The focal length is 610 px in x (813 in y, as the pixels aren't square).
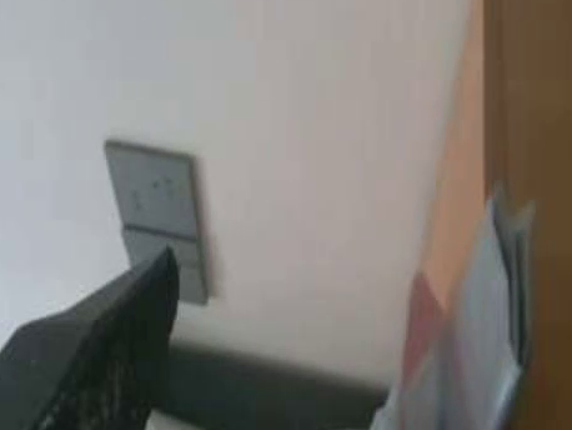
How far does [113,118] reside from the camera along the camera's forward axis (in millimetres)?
618

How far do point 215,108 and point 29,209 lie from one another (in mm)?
262

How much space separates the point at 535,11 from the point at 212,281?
1.447 feet

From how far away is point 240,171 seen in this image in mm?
620

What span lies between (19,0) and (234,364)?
40.1 centimetres

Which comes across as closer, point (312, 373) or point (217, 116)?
point (217, 116)

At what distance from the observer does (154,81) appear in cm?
58.4

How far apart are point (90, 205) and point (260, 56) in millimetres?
256

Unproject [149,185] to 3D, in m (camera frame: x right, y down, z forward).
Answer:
(-0.138, -0.021, 0.650)

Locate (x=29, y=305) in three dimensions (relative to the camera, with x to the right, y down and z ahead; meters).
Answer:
(-0.320, 0.088, 0.813)

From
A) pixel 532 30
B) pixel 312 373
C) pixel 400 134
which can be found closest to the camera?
pixel 532 30

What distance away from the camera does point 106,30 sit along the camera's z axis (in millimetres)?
566

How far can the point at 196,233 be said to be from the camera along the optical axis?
2.217 feet

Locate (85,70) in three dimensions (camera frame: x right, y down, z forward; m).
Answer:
(-0.182, -0.099, 0.595)

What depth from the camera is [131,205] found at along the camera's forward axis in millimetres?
672

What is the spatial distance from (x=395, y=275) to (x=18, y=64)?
0.401 m

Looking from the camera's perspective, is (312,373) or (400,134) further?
(312,373)

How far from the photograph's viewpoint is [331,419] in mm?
800

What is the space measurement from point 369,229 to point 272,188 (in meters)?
0.104

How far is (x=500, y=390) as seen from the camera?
0.637 feet

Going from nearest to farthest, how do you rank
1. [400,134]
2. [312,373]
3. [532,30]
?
1. [532,30]
2. [400,134]
3. [312,373]

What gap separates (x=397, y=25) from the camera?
49.8 centimetres
